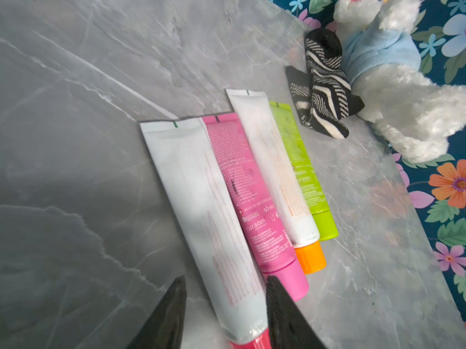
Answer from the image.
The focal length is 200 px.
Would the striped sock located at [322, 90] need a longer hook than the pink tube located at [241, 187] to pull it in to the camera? Yes
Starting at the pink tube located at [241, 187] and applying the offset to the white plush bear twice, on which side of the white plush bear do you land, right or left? Right
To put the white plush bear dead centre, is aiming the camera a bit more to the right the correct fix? Yes
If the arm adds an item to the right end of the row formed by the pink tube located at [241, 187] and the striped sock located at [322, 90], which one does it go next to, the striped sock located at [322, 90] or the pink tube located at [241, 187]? The striped sock
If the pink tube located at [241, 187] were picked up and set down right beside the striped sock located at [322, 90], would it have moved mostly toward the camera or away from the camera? Away from the camera
